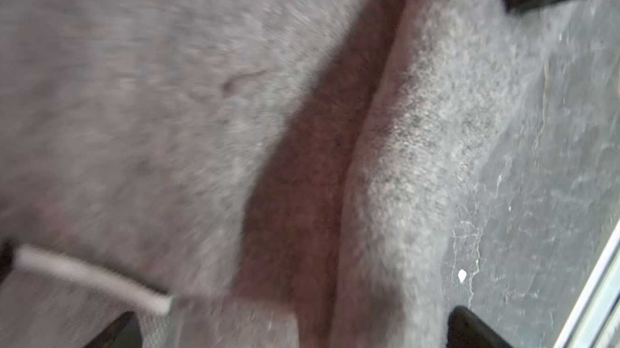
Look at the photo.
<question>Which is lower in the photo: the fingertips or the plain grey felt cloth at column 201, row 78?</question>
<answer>the fingertips</answer>
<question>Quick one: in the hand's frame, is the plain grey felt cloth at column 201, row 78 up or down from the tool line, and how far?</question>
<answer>4.9 centimetres up</answer>
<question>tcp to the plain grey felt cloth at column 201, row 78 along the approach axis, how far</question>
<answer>8.3 centimetres</answer>
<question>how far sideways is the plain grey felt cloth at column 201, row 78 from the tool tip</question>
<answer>4.4 centimetres to the left</answer>
